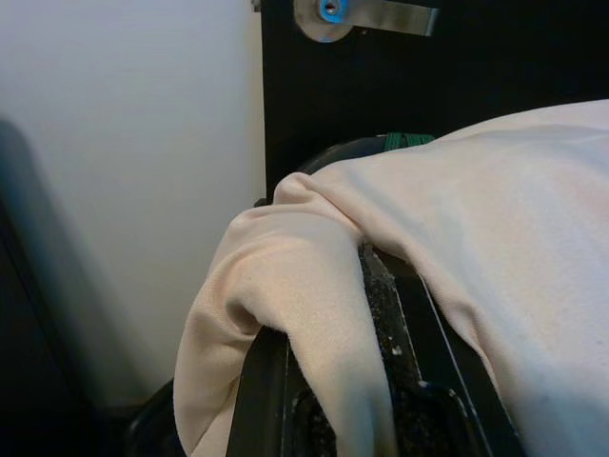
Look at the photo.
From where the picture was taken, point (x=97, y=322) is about 76.8 cm away.
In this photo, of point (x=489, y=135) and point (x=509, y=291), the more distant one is point (x=489, y=135).
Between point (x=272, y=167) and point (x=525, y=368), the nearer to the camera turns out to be point (x=525, y=368).
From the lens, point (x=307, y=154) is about 43.7 cm away.
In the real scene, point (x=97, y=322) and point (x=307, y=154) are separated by 59.9 cm, point to point.
